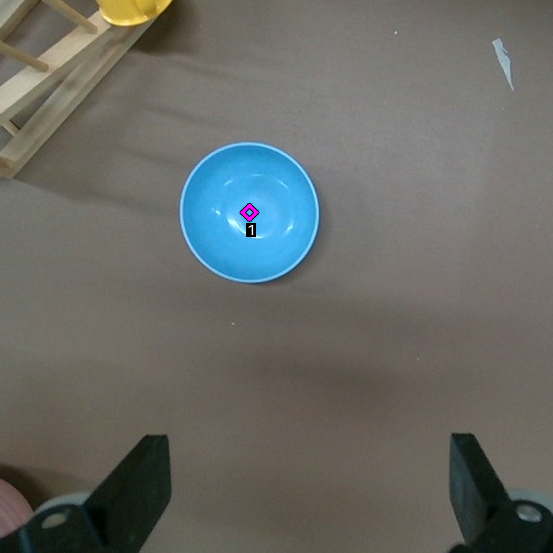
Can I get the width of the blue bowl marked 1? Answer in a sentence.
To fit around the blue bowl marked 1, the fingers should spread 13.6 centimeters.

